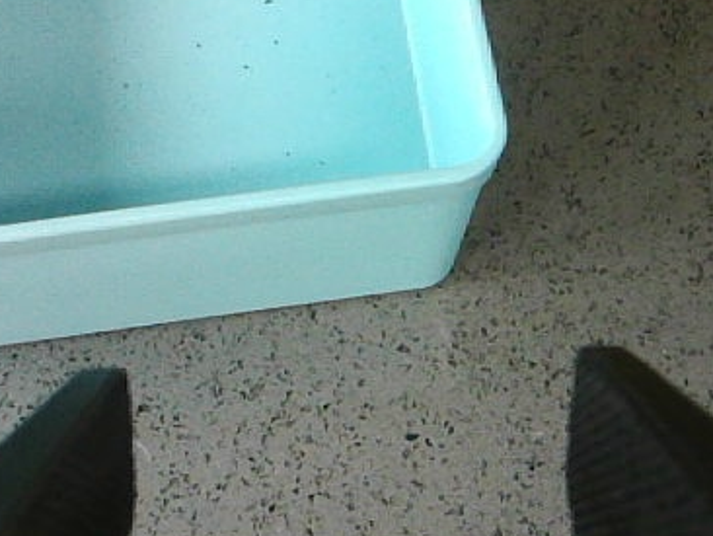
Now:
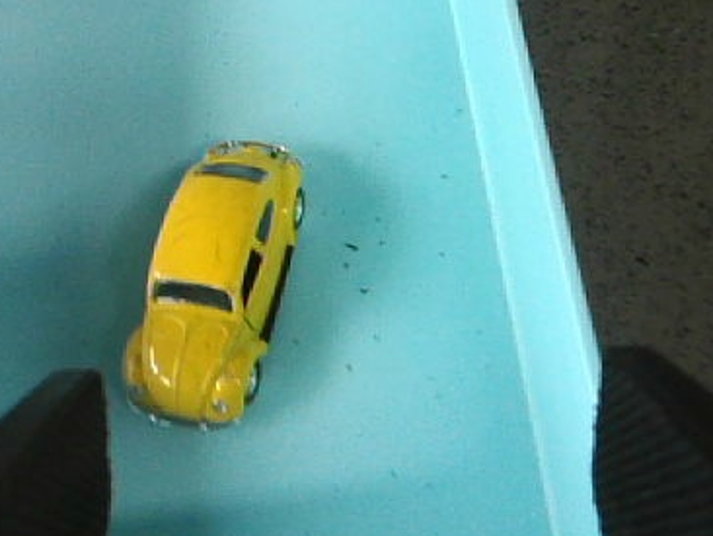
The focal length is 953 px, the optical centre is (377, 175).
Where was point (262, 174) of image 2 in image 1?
moved
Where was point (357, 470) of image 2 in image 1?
[251, 151]
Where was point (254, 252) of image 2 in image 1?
moved
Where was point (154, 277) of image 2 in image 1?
moved
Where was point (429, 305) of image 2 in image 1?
[329, 13]
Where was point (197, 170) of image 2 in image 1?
moved
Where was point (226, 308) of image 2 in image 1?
moved
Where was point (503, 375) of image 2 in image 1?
[398, 72]
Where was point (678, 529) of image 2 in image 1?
on the gripper
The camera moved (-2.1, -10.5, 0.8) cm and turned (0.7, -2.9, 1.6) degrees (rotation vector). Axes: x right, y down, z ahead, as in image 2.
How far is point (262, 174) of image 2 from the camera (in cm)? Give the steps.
Same point in image 1: it moved, so can't triangulate
Estimated depth ~ 35.2 cm
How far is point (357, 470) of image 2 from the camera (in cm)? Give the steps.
Same point in image 1: (251, 151)
Lens distortion: small
Corrected for the turn = (251, 151) rotated by (-0.7, 2.9, -1.6) degrees = (299, 166)
Parallax in y = 166 - 470 = -304 px
Pixels from centre = 166 - 175 = -9 px
Depth = (focal length * move down - pixels from centre * move ahead) / parallax = (953 * (-10.5) - (-9) * 0.8) / (-304) = (-10006.5 - (-7.2)) / (-304) = -9999.3 / (-304) = 32.9 cm
